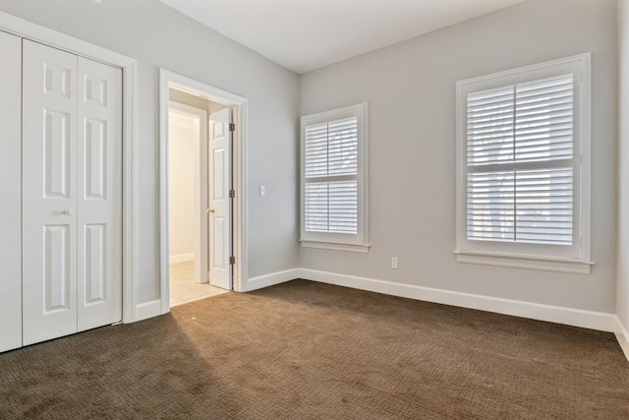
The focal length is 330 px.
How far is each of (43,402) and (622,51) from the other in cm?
431

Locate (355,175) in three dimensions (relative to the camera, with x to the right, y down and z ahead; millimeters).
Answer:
(505, -426, 4094)

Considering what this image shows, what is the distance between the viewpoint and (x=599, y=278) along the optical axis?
8.80 ft

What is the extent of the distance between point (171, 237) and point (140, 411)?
485 cm

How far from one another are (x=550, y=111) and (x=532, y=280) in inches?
58.2

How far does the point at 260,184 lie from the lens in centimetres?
415

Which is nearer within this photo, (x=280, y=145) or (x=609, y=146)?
(x=609, y=146)

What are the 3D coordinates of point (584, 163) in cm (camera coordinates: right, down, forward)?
(219, -37, 268)

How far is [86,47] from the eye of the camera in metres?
2.60

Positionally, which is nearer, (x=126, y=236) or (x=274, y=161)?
(x=126, y=236)

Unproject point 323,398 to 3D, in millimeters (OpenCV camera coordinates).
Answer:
(49, 990, 1736)

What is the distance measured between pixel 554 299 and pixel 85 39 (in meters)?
4.43

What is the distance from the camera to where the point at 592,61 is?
2676 mm

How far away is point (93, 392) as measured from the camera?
178cm

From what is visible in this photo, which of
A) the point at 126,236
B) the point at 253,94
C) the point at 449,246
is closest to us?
the point at 126,236

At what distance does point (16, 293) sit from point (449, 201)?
145 inches

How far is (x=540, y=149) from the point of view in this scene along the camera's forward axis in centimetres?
286

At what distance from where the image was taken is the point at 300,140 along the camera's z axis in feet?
15.2

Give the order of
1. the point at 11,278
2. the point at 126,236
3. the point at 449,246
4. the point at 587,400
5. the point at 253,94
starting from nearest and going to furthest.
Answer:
the point at 587,400 < the point at 11,278 < the point at 126,236 < the point at 449,246 < the point at 253,94

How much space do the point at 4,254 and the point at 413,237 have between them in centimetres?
349

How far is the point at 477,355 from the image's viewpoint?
2.25m

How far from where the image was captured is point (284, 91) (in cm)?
446

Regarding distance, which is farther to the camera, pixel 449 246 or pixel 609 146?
pixel 449 246
